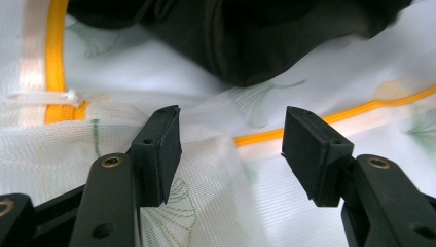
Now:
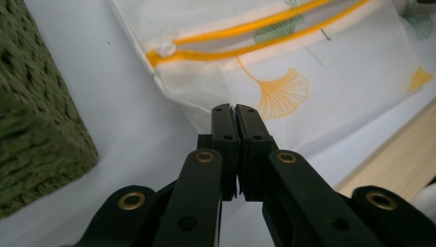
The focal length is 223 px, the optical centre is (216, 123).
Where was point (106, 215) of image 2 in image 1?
on the gripper
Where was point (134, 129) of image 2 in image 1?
out of view
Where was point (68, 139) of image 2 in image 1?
out of view
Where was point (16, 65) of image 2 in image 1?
out of view
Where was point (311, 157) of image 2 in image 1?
out of view
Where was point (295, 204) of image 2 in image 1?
on the gripper
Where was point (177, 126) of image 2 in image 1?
out of view
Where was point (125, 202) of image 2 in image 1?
on the gripper
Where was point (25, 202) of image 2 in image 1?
out of view
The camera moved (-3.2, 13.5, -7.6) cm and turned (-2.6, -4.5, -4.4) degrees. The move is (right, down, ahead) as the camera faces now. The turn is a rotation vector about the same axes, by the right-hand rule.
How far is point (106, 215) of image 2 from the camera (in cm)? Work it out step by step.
Match in image 1: it moves with the camera, so can't triangulate
Depth by eye ≈ 5.4 cm
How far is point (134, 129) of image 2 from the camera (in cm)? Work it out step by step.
Match in image 1: out of view, so can't triangulate
Depth by eye ≈ 13.8 cm
